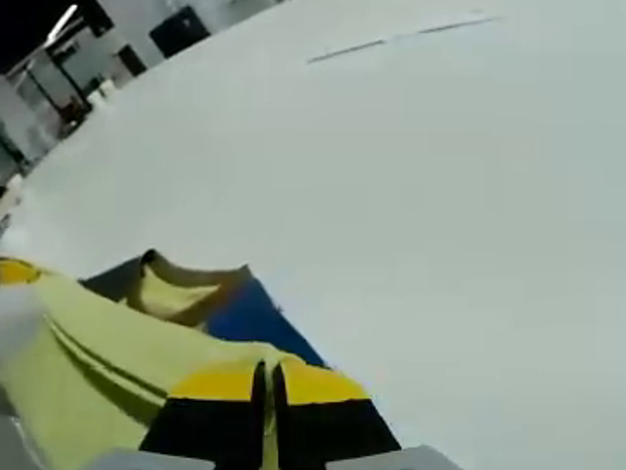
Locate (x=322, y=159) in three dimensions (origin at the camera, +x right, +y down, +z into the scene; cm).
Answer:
(0.9, -6.5, 31.2)

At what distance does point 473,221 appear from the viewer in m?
0.199

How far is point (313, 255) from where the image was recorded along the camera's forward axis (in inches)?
9.52

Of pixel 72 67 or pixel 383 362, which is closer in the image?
pixel 383 362

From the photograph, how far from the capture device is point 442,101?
0.949 feet

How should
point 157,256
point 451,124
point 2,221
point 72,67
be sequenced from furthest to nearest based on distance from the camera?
point 72,67 → point 2,221 → point 157,256 → point 451,124

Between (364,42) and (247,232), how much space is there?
33.8 cm

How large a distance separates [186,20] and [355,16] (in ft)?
7.881

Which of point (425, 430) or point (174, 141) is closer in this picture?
point (425, 430)

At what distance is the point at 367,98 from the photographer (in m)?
0.348

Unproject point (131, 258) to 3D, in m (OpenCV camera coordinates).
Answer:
(-0.182, 0.027, 0.340)

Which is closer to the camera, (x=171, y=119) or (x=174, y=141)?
(x=174, y=141)

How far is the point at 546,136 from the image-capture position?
0.683 feet

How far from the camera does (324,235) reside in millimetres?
250

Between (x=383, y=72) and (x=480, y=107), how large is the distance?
0.149 metres

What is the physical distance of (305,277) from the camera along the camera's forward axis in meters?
0.232

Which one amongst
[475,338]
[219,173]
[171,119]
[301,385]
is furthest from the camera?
[171,119]

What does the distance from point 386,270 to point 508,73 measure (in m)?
0.215

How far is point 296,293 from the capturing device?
22.6cm

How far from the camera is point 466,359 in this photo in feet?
0.499

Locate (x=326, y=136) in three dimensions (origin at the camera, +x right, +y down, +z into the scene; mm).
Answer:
(13, -91, 334)

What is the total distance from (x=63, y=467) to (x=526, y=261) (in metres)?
0.333

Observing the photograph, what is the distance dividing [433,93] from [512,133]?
0.099 meters
